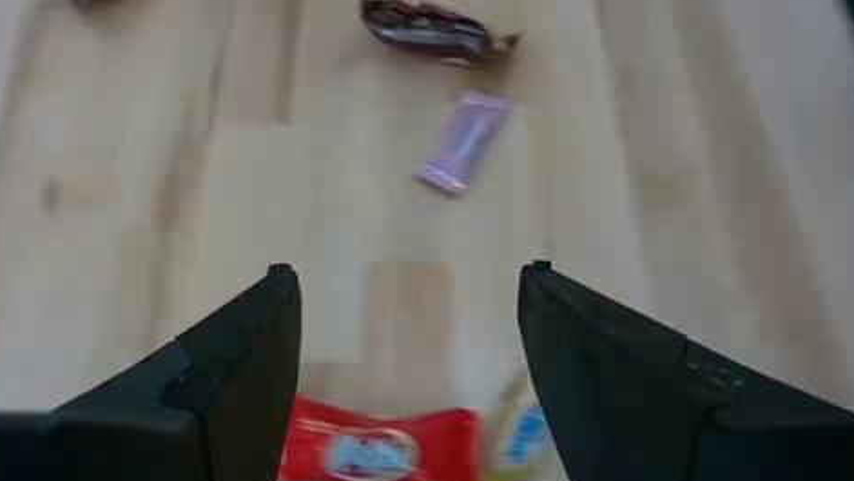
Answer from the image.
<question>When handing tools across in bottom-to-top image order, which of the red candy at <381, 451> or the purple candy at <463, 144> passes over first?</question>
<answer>the red candy</answer>
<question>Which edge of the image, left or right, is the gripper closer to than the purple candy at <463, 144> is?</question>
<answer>left</answer>
